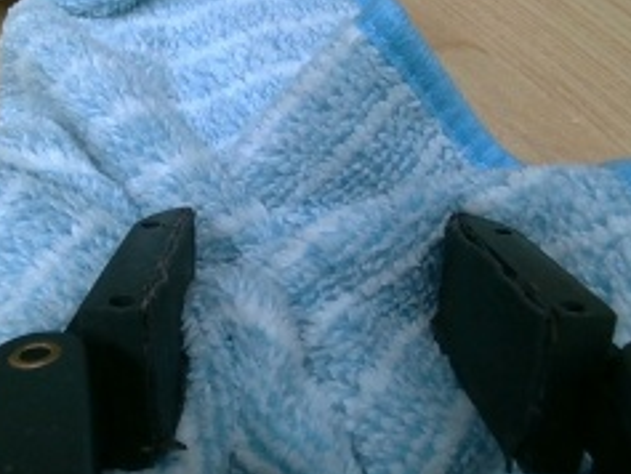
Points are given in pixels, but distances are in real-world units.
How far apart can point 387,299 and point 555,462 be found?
35mm

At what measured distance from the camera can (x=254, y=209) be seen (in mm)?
106

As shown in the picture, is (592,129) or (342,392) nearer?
(342,392)

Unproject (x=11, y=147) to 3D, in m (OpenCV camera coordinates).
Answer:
(-0.060, -0.018, 0.110)

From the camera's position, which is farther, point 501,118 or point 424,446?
point 501,118

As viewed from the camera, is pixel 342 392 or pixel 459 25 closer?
pixel 342 392

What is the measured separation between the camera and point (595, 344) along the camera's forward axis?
0.224 feet

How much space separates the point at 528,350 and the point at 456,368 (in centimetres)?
1.9

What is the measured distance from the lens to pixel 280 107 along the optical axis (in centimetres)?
11.6

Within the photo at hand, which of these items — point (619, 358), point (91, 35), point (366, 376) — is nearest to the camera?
point (619, 358)

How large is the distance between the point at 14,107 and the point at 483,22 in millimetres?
117

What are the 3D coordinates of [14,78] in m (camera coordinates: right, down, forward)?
(-0.069, -0.036, 0.127)

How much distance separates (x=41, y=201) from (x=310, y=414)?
0.061 metres

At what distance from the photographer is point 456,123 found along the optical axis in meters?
0.113

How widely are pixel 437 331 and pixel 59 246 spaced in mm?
65

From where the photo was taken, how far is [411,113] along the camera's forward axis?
0.371 feet

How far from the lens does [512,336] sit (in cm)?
7.4

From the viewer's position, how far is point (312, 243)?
98 mm

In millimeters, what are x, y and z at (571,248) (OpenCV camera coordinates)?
(40, 2, 95)

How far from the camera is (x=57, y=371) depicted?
61 millimetres

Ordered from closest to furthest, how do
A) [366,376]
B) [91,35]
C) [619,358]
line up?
[619,358]
[366,376]
[91,35]

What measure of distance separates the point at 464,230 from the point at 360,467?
0.125 ft

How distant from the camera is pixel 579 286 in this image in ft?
0.243
